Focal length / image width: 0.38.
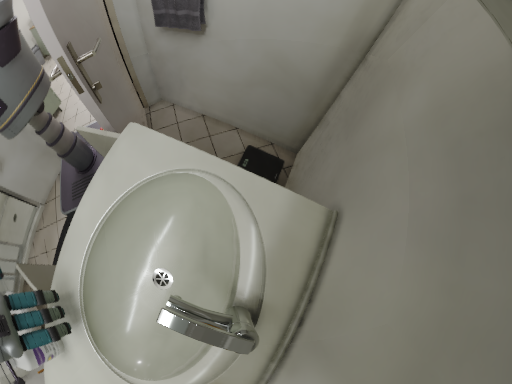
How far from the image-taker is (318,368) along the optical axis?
19.2 cm

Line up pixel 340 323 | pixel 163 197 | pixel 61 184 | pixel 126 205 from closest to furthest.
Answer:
pixel 340 323 < pixel 126 205 < pixel 163 197 < pixel 61 184

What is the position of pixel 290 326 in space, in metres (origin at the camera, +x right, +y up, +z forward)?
(0.069, -0.270, 0.323)

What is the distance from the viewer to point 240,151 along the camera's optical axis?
1.418 meters

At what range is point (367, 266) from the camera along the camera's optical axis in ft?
0.769

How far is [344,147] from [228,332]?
0.544 metres

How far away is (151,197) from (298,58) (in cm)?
85.3

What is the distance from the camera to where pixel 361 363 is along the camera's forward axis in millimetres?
138

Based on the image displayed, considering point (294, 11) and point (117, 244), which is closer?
point (117, 244)

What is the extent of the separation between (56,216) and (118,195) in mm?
1538

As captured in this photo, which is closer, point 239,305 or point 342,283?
point 342,283

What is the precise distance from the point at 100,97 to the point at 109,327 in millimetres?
708

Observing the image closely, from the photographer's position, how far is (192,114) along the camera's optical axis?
1459 mm

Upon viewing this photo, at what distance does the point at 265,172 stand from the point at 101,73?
1.155 metres

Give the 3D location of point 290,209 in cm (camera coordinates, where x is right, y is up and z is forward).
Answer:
(7.3, -3.7, 40.5)

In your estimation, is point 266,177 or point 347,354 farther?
point 266,177

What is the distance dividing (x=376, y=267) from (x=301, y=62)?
0.909 m

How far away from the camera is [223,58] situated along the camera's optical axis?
900 mm

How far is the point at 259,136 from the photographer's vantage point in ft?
4.833

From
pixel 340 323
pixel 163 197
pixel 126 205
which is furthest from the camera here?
pixel 163 197

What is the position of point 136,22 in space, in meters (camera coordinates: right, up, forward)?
(-0.736, 1.044, 0.708)

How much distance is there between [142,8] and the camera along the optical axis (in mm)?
625

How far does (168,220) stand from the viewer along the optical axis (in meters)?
0.458
